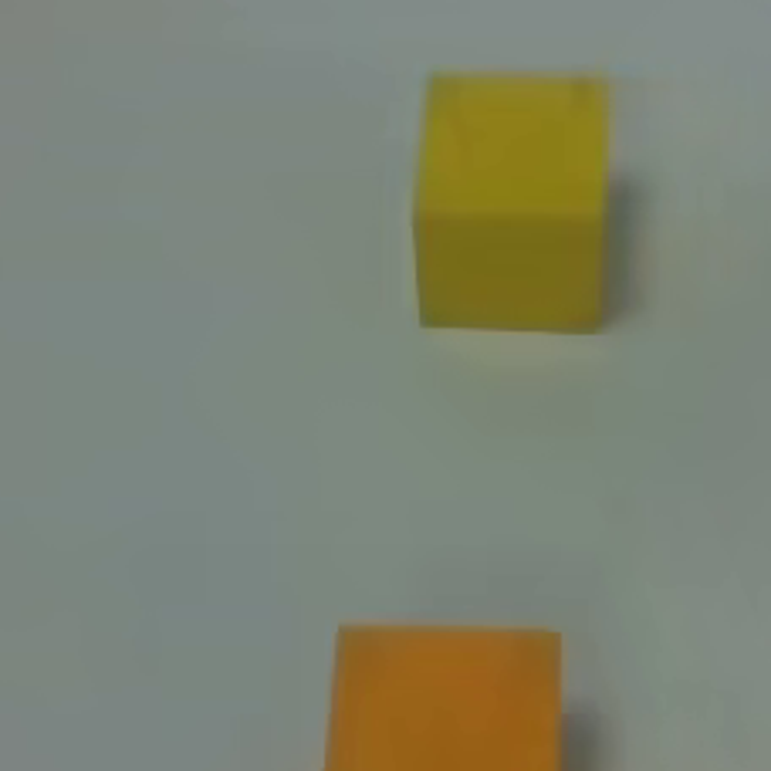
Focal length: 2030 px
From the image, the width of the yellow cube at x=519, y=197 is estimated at 3.9 cm.
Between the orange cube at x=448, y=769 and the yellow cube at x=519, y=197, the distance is 13.1 cm.
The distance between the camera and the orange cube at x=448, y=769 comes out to 35.0 cm.
